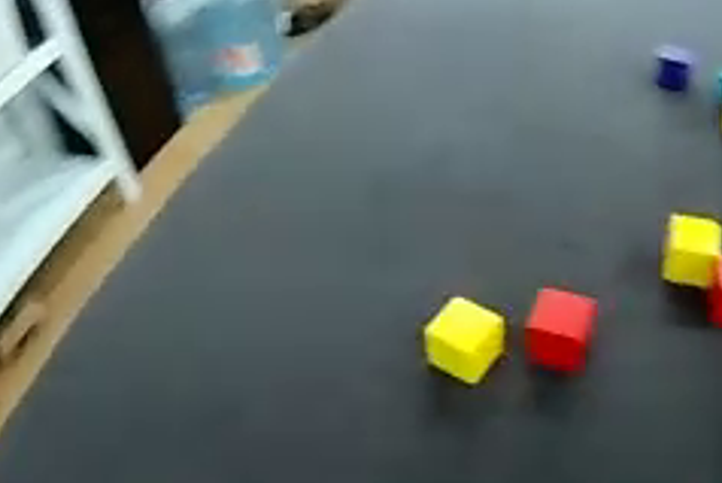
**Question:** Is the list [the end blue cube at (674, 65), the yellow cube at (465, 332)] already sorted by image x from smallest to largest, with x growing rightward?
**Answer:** no

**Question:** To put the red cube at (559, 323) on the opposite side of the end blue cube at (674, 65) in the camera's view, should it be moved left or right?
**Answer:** right

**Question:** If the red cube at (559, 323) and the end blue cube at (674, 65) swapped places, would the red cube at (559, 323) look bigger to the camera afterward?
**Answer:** no

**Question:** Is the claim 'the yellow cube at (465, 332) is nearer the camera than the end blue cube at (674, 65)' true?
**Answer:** yes

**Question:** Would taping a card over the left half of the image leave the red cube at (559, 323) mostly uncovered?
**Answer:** yes

